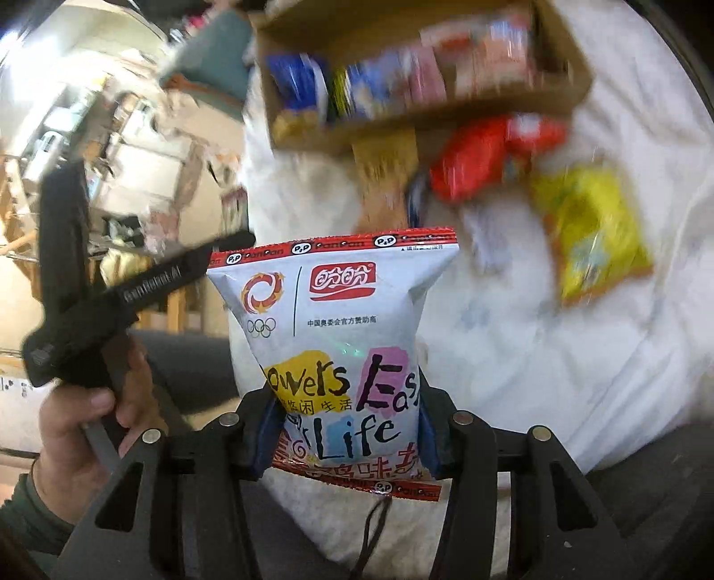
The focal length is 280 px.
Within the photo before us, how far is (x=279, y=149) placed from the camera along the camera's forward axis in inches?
9.31

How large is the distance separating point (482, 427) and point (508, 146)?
162 millimetres

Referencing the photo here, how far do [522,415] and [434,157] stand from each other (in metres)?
0.223

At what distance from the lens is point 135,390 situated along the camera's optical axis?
0.419 feet

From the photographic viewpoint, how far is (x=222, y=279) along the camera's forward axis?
0.094m

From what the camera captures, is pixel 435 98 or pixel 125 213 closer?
pixel 435 98

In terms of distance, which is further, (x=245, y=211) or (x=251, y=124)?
(x=251, y=124)

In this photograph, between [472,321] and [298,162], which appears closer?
[472,321]

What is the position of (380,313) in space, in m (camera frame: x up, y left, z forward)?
(-0.005, -0.011, 0.083)

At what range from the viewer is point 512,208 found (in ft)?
0.583

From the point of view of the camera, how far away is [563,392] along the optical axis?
13.6cm

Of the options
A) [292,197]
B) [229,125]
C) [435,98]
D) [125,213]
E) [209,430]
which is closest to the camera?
[209,430]

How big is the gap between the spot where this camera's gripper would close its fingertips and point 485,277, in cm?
12.9

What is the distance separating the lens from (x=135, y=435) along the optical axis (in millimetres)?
122

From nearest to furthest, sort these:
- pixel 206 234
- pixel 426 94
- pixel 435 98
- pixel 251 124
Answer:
pixel 435 98 → pixel 426 94 → pixel 251 124 → pixel 206 234

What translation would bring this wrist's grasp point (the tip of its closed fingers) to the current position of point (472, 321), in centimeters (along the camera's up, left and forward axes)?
(1.9, -9.2, 5.9)

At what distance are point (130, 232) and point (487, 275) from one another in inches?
98.77

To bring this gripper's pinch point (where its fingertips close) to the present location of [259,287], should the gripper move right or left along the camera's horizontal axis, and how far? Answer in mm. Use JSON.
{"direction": "left", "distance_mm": 30}

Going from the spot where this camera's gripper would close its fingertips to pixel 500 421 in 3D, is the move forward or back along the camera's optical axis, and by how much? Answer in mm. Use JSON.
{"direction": "forward", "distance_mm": 32}

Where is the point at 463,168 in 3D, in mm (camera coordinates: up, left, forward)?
(80, -73, 147)

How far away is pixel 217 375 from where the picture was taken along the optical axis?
15.39 inches

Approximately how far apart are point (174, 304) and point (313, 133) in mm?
1477

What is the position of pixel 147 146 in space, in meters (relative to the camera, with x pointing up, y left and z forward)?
(1.439, 1.904, 1.820)

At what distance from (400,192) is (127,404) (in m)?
0.246

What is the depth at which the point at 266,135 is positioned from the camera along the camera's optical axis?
0.393 m

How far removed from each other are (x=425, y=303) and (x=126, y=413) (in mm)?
232

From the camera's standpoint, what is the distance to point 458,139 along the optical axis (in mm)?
155
